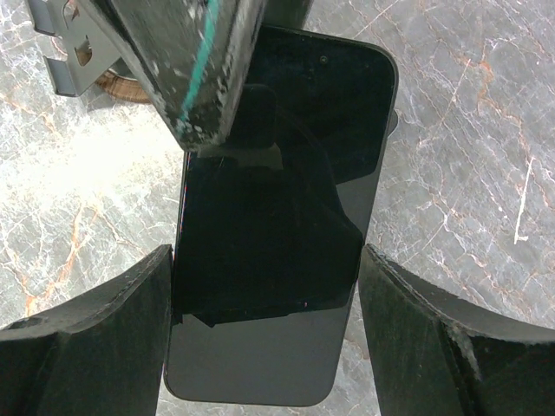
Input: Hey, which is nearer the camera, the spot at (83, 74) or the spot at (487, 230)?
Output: Looking at the spot at (83, 74) and the spot at (487, 230), the camera sits closer to the spot at (83, 74).
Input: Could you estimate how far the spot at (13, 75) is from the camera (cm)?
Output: The depth at the spot at (13, 75) is 24.4 centimeters.
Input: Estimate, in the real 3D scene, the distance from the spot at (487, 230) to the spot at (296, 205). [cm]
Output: The straight-line distance between the spot at (487, 230) and the spot at (296, 205) is 20.5 centimeters.
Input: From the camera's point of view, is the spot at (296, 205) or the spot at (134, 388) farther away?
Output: Comparing the spot at (296, 205) and the spot at (134, 388), the more distant object is the spot at (296, 205).
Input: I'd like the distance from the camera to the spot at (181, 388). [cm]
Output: From the viewpoint of this photo, the spot at (181, 388) is 15.0 centimeters away.
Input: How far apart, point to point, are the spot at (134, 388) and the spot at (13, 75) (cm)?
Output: Taking depth into account, the spot at (134, 388) and the spot at (13, 75) are 24.3 centimeters apart.
